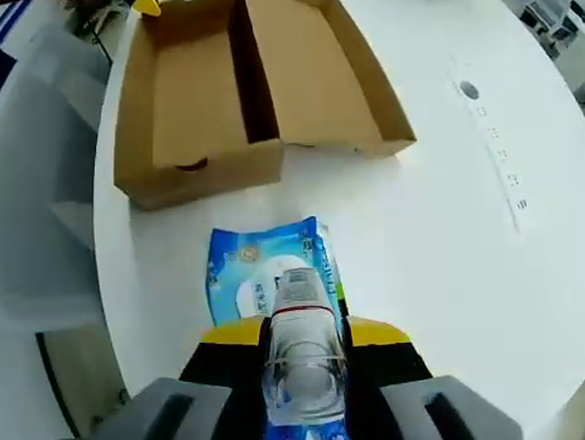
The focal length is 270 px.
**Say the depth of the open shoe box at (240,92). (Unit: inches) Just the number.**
12.3

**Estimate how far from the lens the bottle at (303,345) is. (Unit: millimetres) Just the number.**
83

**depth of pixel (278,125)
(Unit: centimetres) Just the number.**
20.8

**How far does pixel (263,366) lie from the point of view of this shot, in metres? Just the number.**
0.076

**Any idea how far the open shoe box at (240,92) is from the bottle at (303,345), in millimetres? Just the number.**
318

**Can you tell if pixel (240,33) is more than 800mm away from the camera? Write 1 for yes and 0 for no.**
0

